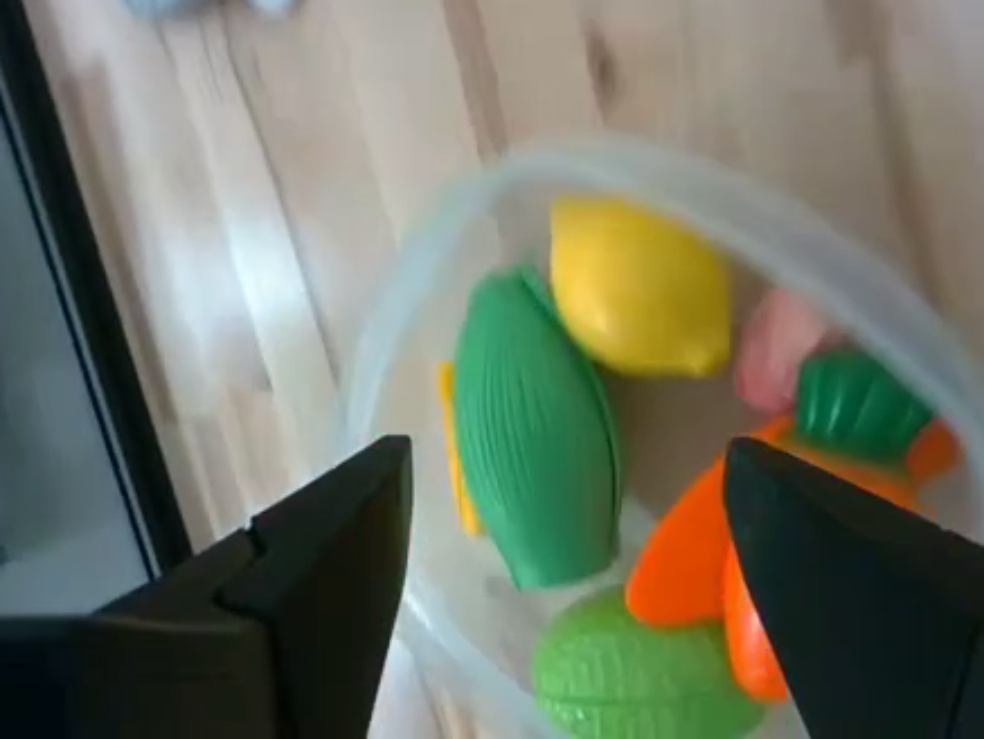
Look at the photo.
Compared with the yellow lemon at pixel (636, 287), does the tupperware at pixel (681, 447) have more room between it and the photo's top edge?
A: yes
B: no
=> A
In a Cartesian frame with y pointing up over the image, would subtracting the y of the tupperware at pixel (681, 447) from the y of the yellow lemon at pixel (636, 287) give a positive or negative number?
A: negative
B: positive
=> B
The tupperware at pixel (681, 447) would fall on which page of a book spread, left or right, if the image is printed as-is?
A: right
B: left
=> A
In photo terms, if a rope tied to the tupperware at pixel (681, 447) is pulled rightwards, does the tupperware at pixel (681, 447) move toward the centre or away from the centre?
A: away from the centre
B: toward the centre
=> A
